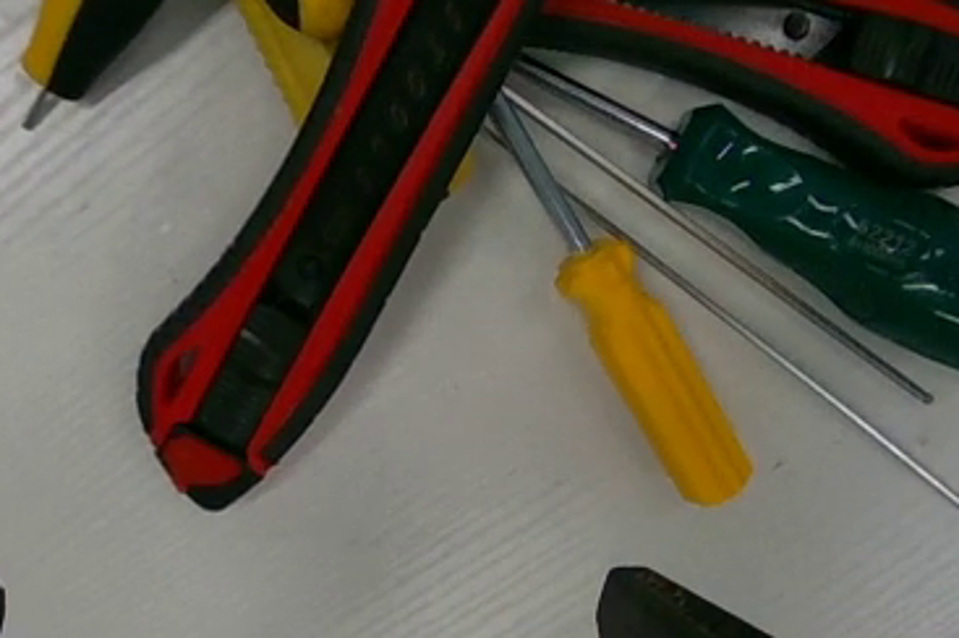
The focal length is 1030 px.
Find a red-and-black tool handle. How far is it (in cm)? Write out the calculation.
Pixel: (260, 343)
Edge pixels: (311, 116), (442, 193)
Size in the image = √((442 - 311)² + (193 - 116)²) = 152 px
True size ≈ 3.0 cm
Distance from the camera = focal length × true size / size in the image = 1030 × 3.0 / 152 = 20.3 cm
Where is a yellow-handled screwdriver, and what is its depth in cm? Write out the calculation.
Pixel: (638, 343)
Edge pixels: (585, 316), (641, 283)
Size in the image = √((641 - 585)² + (316 - 283)²) = 65 px
True size ≈ 1.4 cm
Distance from the camera = focal length × true size / size in the image = 1030 × 1.4 / 65 = 22.2 cm
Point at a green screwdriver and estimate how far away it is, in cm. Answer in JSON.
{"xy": [910, 265], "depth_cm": 21.4}
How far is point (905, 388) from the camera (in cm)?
24.5
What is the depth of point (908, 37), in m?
0.209
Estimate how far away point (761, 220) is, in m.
0.217
